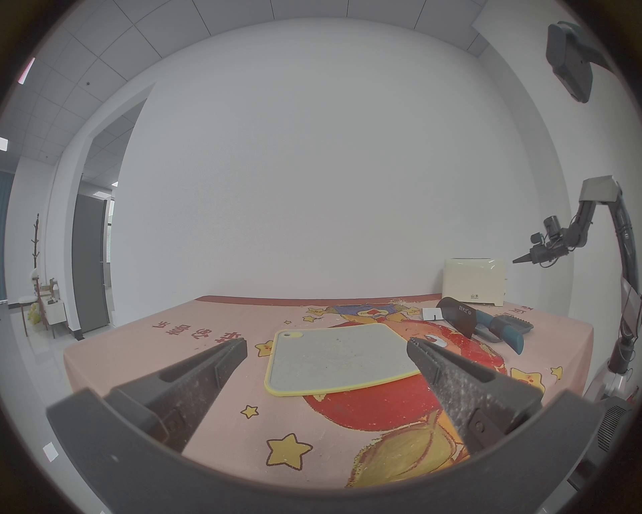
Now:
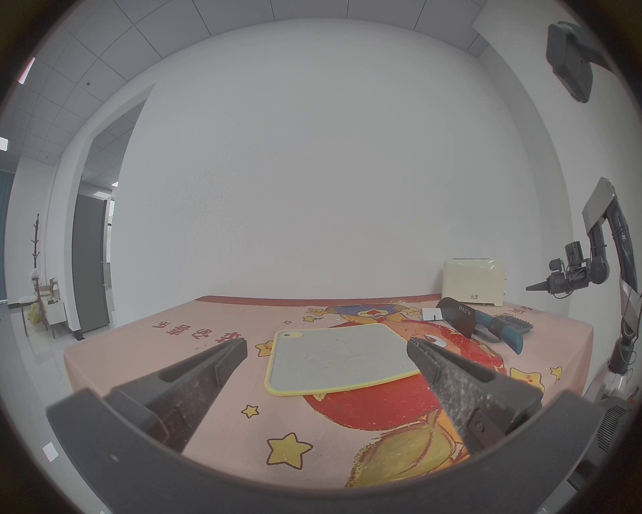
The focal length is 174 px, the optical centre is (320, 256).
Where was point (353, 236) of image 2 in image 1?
[353, 236]
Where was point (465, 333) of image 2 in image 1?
[465, 333]
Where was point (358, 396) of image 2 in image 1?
[358, 396]
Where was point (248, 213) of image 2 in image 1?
[248, 213]
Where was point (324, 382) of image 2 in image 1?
[324, 382]
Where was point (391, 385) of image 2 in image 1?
[391, 385]
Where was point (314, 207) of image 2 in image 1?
[314, 207]
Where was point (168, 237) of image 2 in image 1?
[167, 236]
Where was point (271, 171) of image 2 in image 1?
[271, 170]
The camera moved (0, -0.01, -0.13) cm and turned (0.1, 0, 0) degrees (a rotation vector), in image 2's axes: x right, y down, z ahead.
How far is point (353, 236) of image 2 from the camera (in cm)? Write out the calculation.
In image 1: (353, 236)
Lens distortion: small
With the camera's turn undone = (353, 236) rotated by (-0.1, 0, 0) degrees = (353, 236)
Parallax in x = 353 - 353 = 0 px, too small to triangulate
Depth ≈ 67.4 cm
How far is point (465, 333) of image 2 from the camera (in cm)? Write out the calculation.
In image 1: (465, 333)
Lens distortion: too large to triangulate
Depth ≈ 28.4 cm
